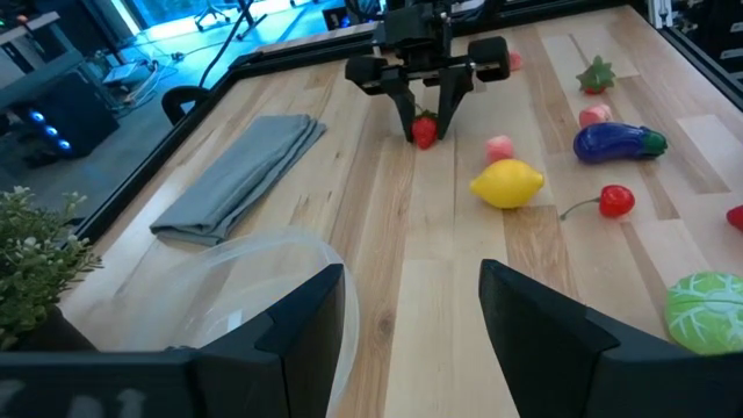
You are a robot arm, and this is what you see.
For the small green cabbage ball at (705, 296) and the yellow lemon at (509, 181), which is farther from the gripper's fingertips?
yellow lemon
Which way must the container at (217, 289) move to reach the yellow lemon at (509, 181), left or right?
right
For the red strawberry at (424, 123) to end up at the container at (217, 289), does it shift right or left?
left
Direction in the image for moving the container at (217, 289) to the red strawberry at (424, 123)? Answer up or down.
up
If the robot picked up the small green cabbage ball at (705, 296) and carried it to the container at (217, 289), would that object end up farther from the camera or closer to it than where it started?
farther
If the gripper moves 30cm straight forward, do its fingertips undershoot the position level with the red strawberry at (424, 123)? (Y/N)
Y
